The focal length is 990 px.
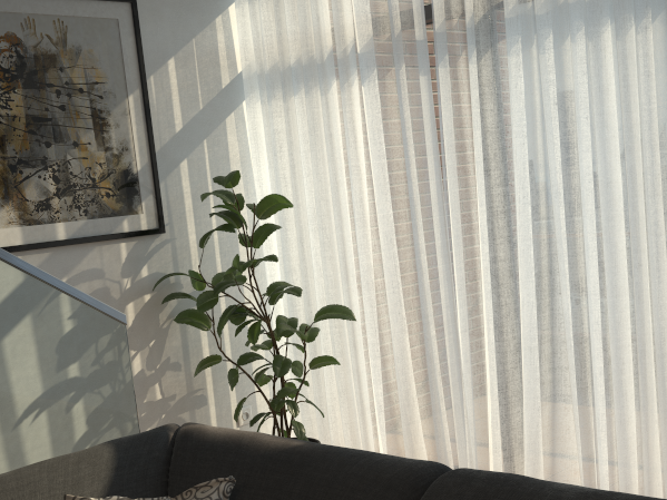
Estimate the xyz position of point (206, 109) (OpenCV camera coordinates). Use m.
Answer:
(-0.56, -0.62, 4.52)

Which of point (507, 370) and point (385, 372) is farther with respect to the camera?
point (385, 372)

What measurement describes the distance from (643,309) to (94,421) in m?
1.79

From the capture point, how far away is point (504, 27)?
368 cm

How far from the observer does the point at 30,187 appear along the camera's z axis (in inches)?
154

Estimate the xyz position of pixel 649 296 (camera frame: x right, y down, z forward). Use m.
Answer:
(1.08, 0.16, 3.29)

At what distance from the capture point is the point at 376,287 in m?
4.16

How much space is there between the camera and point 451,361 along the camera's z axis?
3855 mm

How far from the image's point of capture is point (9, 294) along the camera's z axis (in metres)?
2.63

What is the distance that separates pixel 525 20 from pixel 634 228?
0.85 m

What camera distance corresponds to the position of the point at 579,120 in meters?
3.37

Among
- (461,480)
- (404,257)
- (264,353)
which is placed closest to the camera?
(461,480)

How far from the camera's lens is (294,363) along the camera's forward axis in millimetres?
4339

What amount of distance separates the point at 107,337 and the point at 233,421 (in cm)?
185

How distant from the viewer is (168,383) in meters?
4.34

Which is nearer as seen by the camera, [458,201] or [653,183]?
[653,183]

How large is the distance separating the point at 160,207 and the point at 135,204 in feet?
0.40

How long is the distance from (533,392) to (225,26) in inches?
87.0

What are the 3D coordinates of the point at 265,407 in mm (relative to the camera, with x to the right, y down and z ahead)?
(-323, 749, 4715)

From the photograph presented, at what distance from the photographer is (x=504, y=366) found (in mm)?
3683

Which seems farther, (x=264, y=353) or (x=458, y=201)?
(x=264, y=353)

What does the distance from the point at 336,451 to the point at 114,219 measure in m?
2.17

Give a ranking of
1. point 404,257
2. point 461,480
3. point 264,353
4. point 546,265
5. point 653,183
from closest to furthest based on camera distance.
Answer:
1. point 461,480
2. point 653,183
3. point 546,265
4. point 404,257
5. point 264,353
